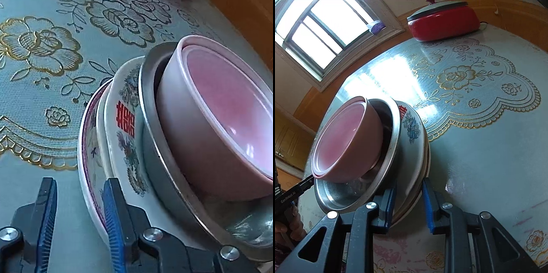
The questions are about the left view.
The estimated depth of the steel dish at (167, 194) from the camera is 13.0 centimeters.
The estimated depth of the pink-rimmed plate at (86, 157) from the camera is 14.9 centimeters.
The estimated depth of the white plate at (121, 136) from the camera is 14.5 centimeters.
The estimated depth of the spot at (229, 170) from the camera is 12.6 centimeters.
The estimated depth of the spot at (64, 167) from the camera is 17.8 centimeters.
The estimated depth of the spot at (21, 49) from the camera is 21.5 centimeters.
